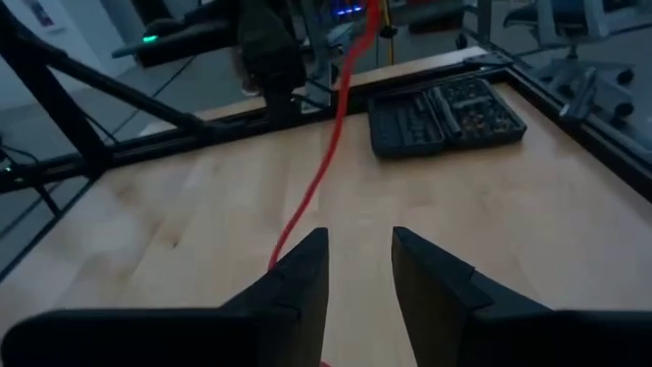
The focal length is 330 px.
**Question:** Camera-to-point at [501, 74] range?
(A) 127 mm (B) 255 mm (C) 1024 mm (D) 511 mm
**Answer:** D

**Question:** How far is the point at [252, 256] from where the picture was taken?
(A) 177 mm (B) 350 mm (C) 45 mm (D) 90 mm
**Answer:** B

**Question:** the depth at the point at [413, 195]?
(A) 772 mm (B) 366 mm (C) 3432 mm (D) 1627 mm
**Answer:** B

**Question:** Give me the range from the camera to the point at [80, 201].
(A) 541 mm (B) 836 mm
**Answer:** A

